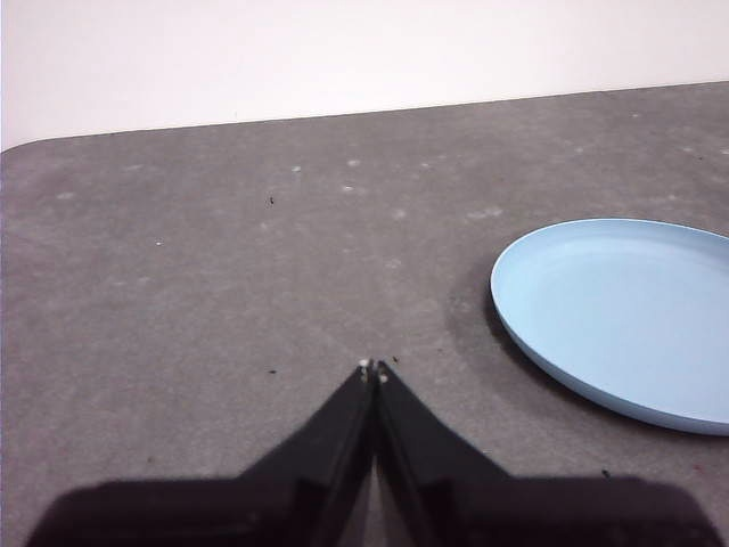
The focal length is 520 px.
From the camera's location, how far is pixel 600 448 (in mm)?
254

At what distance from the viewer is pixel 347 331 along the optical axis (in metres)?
0.335

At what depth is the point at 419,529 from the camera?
7.4 cm

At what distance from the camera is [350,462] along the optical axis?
0.090 meters

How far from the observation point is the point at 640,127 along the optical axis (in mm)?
661

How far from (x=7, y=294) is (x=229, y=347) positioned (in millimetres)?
189

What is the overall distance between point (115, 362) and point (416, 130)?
1.604ft

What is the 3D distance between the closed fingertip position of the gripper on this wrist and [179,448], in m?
0.171

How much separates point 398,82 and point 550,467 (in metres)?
0.623

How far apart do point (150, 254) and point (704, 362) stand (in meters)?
0.397

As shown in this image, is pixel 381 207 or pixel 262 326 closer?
pixel 262 326

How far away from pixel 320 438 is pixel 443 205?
415mm

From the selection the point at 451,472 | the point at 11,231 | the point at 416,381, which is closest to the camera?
the point at 451,472

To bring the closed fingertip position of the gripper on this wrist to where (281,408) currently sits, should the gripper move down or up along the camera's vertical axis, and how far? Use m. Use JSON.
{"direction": "down", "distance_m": 0.046}

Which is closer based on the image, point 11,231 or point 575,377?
point 575,377

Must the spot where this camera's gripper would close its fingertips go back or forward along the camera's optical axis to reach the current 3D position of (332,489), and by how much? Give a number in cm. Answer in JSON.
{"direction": "back", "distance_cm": 5.7}

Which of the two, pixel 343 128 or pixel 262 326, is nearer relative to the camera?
pixel 262 326

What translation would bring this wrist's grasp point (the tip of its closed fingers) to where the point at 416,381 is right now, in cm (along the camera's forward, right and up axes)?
(16.2, 2.5, -3.4)

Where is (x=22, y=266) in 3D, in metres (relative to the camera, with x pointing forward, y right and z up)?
(0.415, -0.280, 0.007)

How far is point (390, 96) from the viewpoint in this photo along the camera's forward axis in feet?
2.475

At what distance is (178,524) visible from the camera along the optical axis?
0.052m

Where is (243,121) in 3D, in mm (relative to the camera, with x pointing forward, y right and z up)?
(734, -184, 217)

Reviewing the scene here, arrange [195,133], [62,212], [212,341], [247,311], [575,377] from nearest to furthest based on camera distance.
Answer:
[575,377] → [212,341] → [247,311] → [62,212] → [195,133]

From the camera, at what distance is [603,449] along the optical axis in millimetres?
253

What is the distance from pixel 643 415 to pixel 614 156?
0.407 m

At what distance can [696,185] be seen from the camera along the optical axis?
0.509 metres

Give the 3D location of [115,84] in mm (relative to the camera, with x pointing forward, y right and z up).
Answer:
(680, -337, 248)
